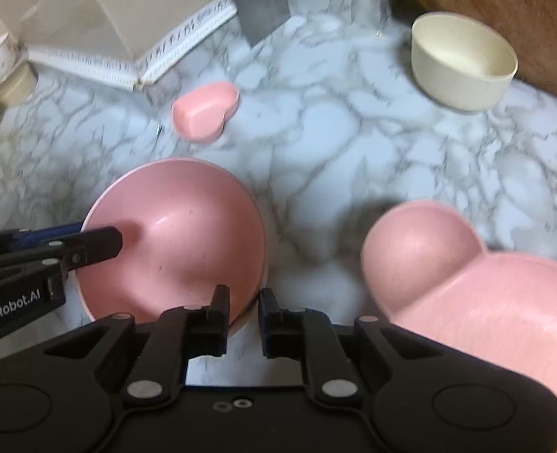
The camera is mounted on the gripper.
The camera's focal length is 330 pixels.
| the point at (x=281, y=36) distance from viewpoint | 15 in |
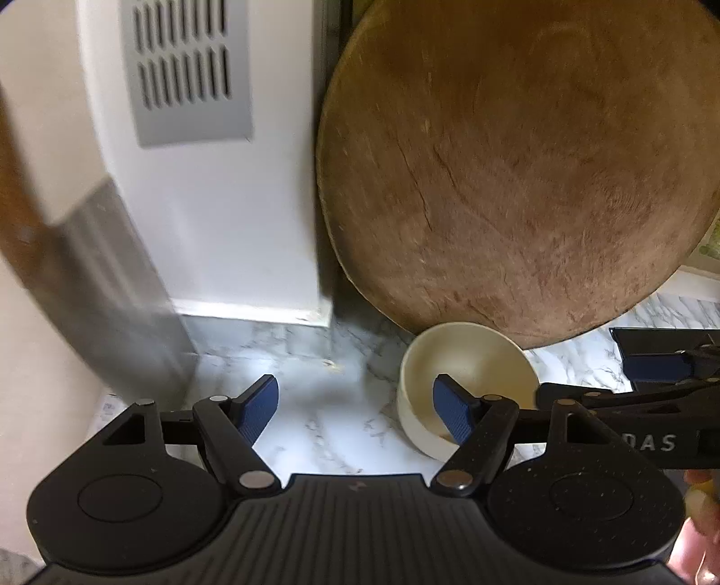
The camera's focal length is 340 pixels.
| the point at (x=512, y=397) distance from viewpoint | 10 in |
